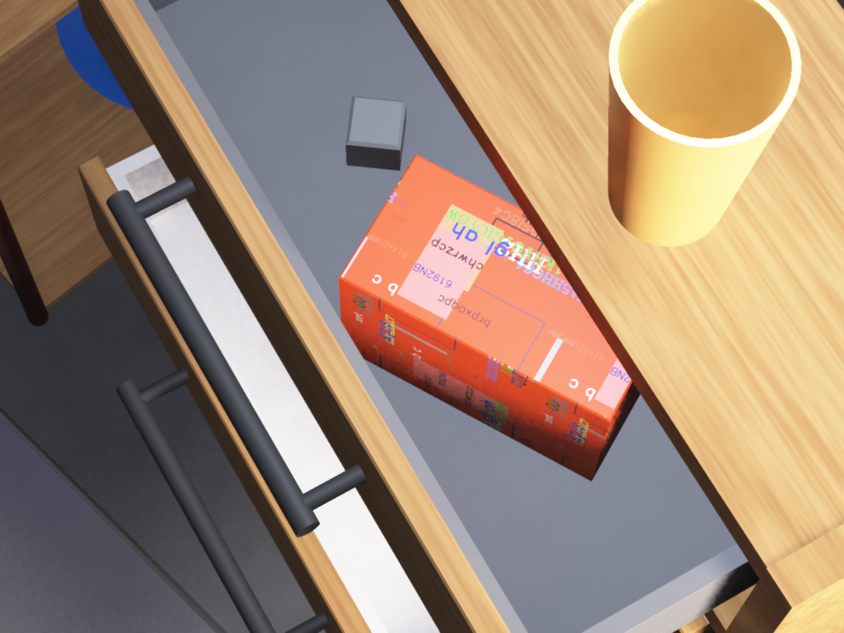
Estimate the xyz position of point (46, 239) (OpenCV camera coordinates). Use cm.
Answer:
(-24.5, -5.0, 139.5)

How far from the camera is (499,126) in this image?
0.844m

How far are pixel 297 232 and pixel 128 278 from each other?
0.724 feet

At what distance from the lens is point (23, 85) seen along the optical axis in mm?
1435

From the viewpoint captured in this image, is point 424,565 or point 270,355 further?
point 270,355

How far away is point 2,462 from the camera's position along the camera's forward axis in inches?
86.12

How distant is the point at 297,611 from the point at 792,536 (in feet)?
1.900

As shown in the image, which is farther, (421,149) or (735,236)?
(421,149)

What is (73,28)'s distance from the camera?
1.433 m

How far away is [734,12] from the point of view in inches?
29.66

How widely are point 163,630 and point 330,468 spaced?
3.488 ft

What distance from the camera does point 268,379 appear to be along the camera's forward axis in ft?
3.702

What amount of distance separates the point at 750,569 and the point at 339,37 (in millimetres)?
310

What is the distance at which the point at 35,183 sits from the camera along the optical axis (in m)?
1.409

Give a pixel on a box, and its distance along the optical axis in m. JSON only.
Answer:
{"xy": [484, 319], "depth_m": 0.835}

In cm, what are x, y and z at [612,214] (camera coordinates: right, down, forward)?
(7.4, -4.0, 83.0)

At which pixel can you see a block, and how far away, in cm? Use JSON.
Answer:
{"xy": [376, 133], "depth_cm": 92.6}

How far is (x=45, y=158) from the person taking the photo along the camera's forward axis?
1.416 m

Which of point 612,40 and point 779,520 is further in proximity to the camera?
point 779,520
